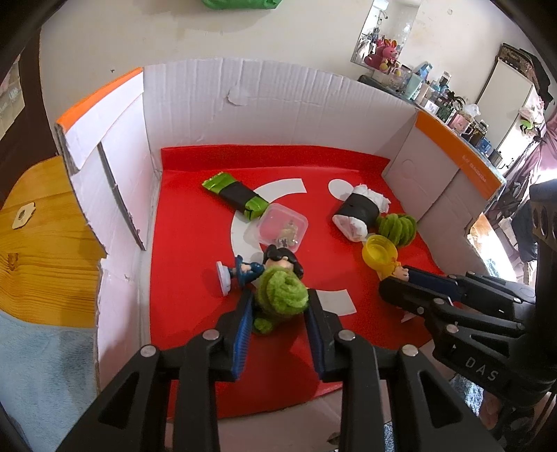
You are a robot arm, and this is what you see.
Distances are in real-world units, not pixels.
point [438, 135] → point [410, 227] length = 10.9 cm.
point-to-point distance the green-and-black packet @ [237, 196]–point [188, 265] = 6.5 cm.
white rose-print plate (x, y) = No white rose-print plate visible.
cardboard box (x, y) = [244, 104]
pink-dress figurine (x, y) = Pink-dress figurine not found.
